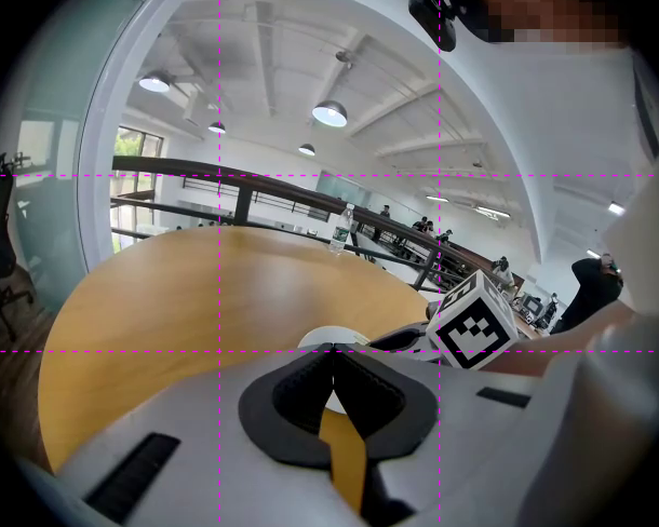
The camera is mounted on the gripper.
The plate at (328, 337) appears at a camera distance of 26.4 centimetres.
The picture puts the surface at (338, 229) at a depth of 68.3 centimetres.
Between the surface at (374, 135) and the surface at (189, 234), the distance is 603.8 centimetres.
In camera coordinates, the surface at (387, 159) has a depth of 565.4 centimetres.
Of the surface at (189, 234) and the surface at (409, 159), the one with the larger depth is the surface at (409, 159).
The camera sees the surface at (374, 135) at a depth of 442.4 centimetres.
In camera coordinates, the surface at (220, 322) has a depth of 21.8 centimetres.
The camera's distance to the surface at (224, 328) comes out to 21.1 centimetres.
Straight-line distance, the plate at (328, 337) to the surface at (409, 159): 667.2 centimetres.
